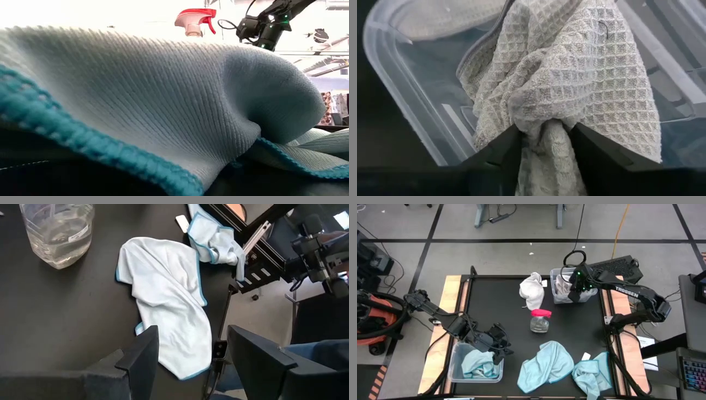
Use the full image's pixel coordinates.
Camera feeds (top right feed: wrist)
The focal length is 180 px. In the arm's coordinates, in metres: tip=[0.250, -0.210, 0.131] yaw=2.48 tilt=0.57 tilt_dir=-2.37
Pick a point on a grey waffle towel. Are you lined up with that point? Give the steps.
Grey waffle towel: at (575, 93)
Going straight down, the gripper lands at: (549, 128)
Gap right in the picture ≈ 0.007 m
Gap up in the picture ≈ 0.016 m
Picture right, in the arm's axes = (cos(yaw), sin(yaw)) = (cos(2.48), sin(2.48)) = (-0.789, 0.614)
Picture up, in the arm's axes = (-sin(yaw), cos(yaw)) = (-0.614, -0.789)
Move = gap right * picture right + gap up * picture up = 0.007 * (-0.789, 0.614) + 0.016 * (-0.614, -0.789) = (-0.015, -0.008) m
New position = tip + move = (0.250, -0.210) + (-0.015, -0.008) = (0.235, -0.218) m
Length of the move = sqrt((-0.015)^2 + (-0.008)^2) = 0.017 m
Lined up (within 0.02 m)? 0.017 < 0.02, so yes
